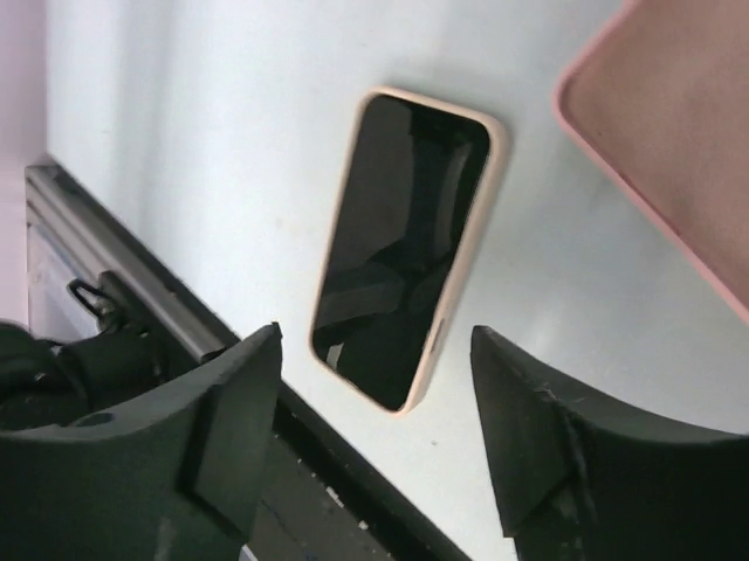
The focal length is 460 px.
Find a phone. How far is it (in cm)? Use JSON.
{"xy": [425, 164], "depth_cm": 19.5}
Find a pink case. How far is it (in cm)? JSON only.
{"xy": [687, 22], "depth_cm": 13.9}
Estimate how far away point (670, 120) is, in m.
0.15
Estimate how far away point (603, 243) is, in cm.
16.7
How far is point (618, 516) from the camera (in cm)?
6.1
